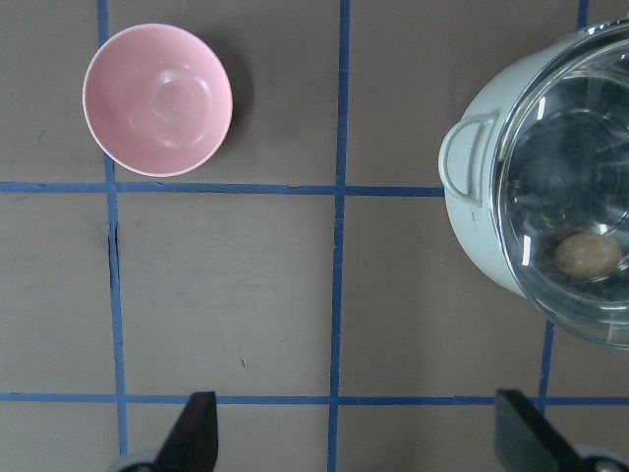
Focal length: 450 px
Prompt: Length of the straight line joining the pink bowl near (x=157, y=98) and the tan egg near (x=587, y=253)? Use inches.
Response: 17.4

Prompt: Give me the depth of the tan egg. Use inches.
Response: 16.6

Prompt: Judging by the image, how wide do you think the pink bowl is? Use inches.
Response: 5.3

Prompt: Tell me the distance between the camera and the pink bowl. Use inches.
Response: 18.0

